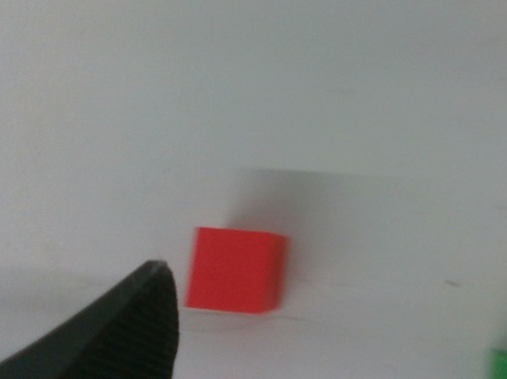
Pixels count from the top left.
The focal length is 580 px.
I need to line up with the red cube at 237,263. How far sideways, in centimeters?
left 6 centimeters
